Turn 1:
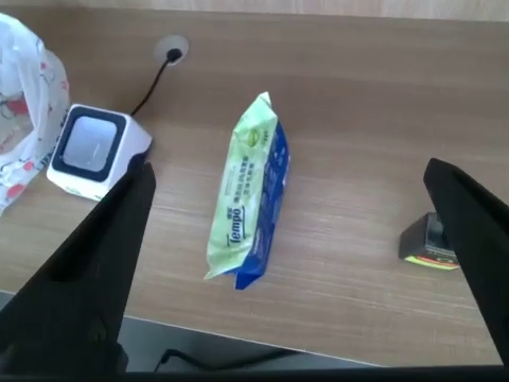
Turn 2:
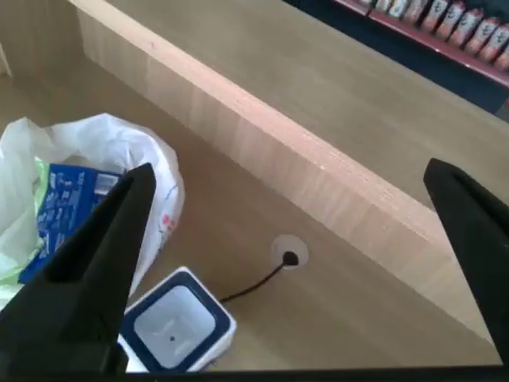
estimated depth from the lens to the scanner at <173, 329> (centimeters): 35
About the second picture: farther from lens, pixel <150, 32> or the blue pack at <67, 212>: blue pack at <67, 212>
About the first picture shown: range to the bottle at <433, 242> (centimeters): 32
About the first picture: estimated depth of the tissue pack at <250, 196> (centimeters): 35
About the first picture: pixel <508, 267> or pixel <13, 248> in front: pixel <508, 267>
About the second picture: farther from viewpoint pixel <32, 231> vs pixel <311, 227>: pixel <311, 227>
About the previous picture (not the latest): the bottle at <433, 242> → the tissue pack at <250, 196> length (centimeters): 18
